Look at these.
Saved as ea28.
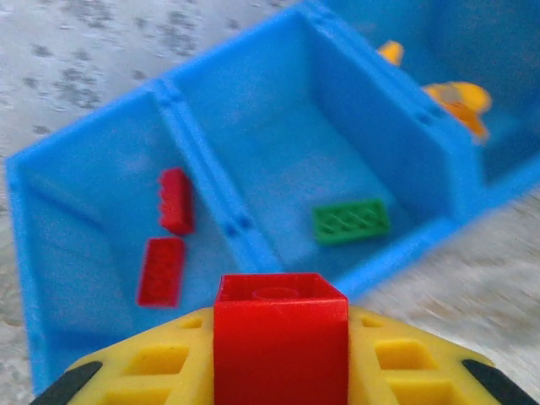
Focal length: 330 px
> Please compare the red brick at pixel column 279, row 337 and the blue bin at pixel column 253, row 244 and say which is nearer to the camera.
Pretty sure it's the red brick.
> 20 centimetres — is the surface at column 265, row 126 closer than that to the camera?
No.
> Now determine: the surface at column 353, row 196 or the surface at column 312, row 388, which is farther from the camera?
It would be the surface at column 353, row 196.
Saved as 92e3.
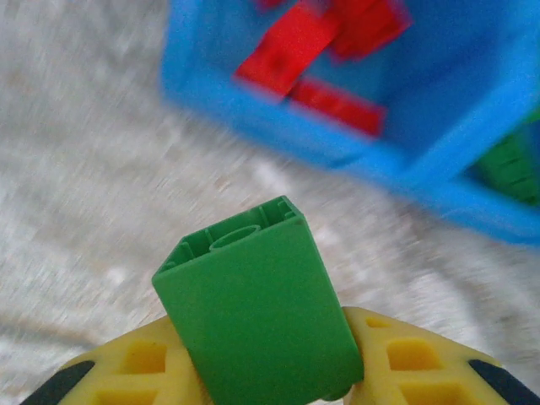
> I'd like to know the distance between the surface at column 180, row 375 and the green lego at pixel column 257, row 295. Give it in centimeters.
Roughly 2.0 centimetres in a straight line.
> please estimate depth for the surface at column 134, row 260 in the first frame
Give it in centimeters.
Approximately 34.2 centimetres.
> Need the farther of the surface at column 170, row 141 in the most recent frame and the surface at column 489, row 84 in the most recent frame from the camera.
The surface at column 170, row 141 in the most recent frame, I'd say.
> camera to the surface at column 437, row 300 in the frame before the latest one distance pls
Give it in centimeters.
Close to 27.7 centimetres.
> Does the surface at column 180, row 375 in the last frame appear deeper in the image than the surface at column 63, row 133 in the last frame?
No.
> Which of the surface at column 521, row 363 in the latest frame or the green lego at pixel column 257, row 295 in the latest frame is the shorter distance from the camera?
The green lego at pixel column 257, row 295 in the latest frame is nearer the lens.
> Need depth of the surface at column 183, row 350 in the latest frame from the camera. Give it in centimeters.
That's 6.9 centimetres.
